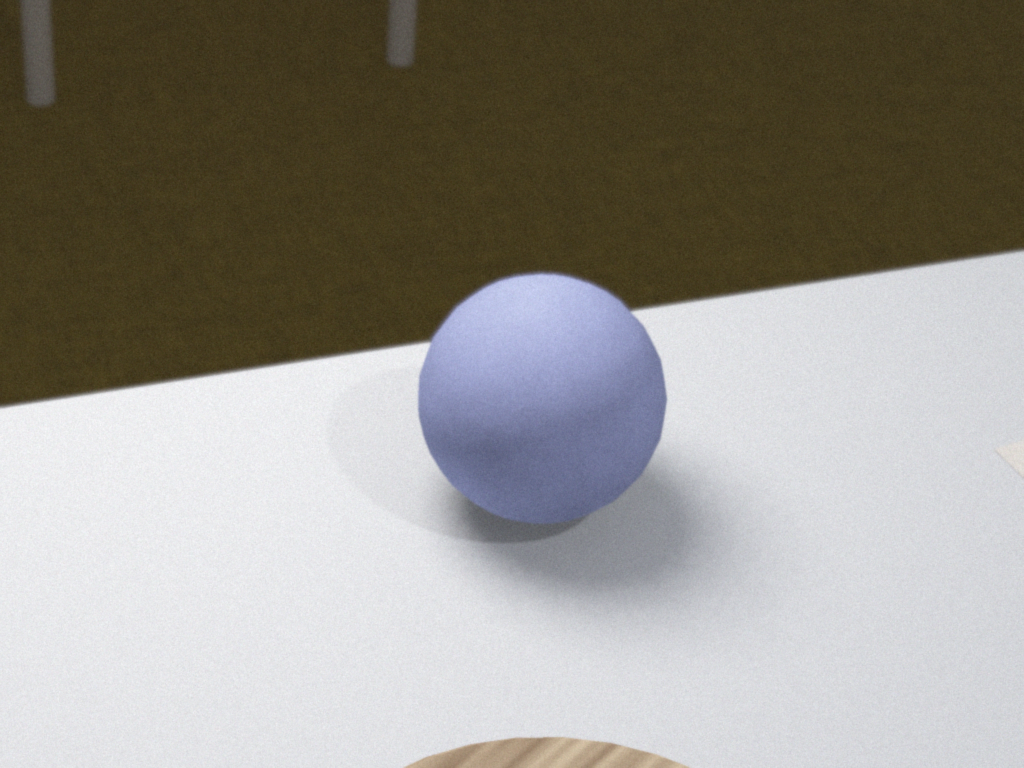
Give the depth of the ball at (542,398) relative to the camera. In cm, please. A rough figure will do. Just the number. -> 49
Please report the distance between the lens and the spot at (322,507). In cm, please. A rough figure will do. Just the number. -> 53
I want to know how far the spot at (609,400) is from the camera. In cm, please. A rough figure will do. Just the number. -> 49
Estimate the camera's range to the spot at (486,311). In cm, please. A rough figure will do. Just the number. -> 50
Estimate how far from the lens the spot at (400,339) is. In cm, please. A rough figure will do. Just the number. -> 202
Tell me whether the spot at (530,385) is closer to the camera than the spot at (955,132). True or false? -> True.
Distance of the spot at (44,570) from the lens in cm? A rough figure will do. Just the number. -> 50
